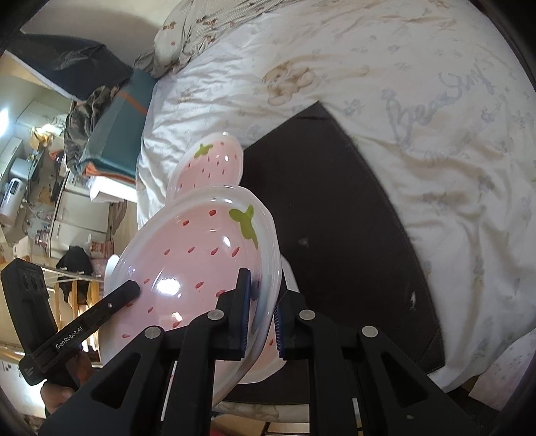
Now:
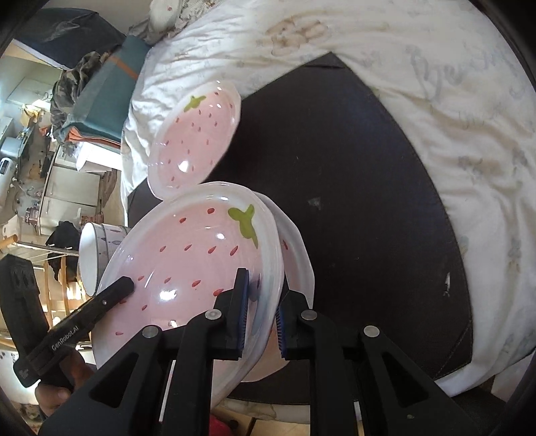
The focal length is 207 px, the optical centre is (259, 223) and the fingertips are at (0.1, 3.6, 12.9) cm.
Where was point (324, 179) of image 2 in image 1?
[311, 223]
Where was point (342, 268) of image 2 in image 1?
[325, 292]
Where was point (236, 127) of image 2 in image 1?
[240, 176]
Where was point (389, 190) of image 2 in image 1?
[362, 229]
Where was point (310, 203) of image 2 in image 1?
[300, 242]
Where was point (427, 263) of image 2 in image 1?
[395, 285]
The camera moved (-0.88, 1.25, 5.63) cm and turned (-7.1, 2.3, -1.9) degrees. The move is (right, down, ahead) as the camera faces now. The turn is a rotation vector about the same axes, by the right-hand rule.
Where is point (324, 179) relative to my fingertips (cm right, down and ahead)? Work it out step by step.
Same point in image 1: (311, 223)
Lens distortion: too large to triangulate
Estimated depth: about 18.3 cm
Right of the camera: about 6.1 cm
Down from the camera: about -4.1 cm
Offset = (right, down, depth) - fingertips = (6.1, -4.1, 18.3) - (0.1, 3.6, 12.9) = (6.0, -7.7, 5.4) cm
Between the fingers? no
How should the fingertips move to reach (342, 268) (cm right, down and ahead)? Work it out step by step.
Same point in image 1: (325, 292)
Lens distortion: small
With the camera's turn undone = (325, 292) rotated by (7.1, -2.3, 1.9) degrees = (312, 266)
Parallax in x = 312 - 342 = -30 px
Pixels from centre = 312 - 259 = 53 px
Depth = (focal length * move right - pixels from centre * move ahead) / parallax = (207 * (-0.88) - 53 * 5.63) / (-30) = (-182.16 - 298.39) / (-30) = -480.55 / (-30) = 16.0 cm
Right of the camera: about 6.9 cm
Down from the camera: about 3.8 cm
Offset = (right, down, depth) - fingertips = (6.9, 3.8, 16.0) - (0.1, 3.6, 12.9) = (6.8, 0.2, 3.1) cm
Between the fingers? no
